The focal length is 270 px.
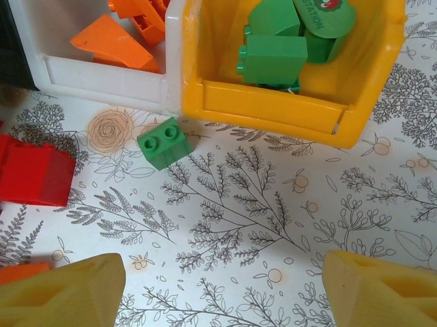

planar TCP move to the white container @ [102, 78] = Left 85 mm and up 47 mm.
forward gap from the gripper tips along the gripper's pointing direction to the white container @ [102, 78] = 131 mm.
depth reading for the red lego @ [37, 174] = 185 mm.
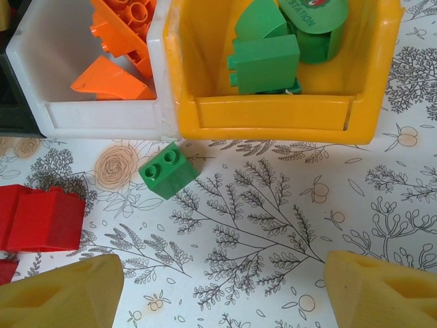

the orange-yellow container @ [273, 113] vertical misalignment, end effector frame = Up 31 mm.
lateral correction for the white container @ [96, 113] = Left 91 mm.
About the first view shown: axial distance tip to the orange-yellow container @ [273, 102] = 104 mm.
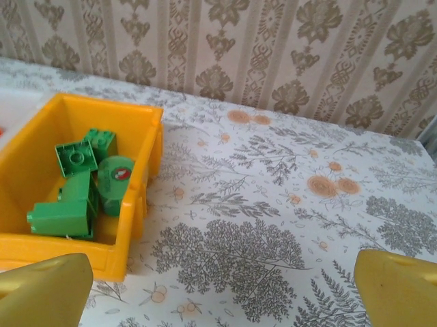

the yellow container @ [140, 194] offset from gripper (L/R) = Left 67 mm.
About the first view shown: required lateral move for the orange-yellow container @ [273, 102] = Right.
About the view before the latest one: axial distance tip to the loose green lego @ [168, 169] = 89 mm.
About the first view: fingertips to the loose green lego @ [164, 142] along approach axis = 105 mm.
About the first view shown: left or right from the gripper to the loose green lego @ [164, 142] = Left.
